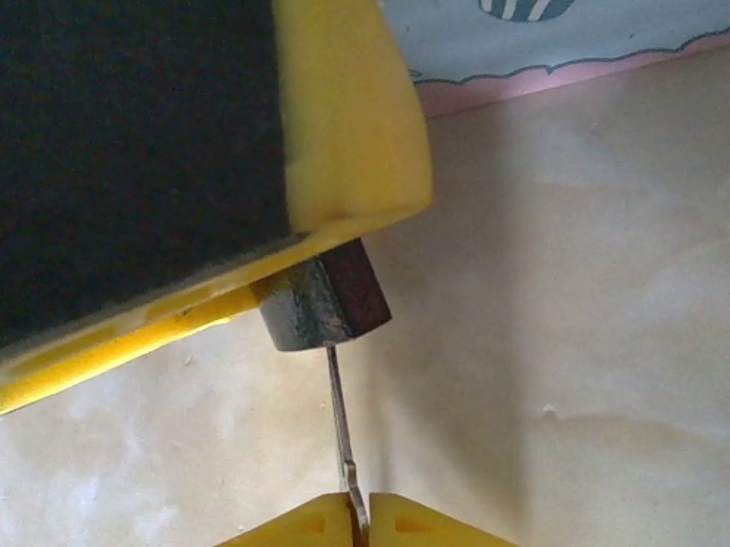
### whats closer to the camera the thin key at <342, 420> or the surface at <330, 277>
The surface at <330, 277>, it seems.

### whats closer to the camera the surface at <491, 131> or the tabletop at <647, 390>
The tabletop at <647, 390>, it seems.

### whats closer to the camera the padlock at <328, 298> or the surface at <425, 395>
The padlock at <328, 298>, it seems.

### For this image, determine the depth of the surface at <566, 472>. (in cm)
Maybe 8.9 cm.

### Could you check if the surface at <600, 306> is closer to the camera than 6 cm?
no

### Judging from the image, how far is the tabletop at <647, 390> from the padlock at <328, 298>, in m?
My estimate is 0.050 m.

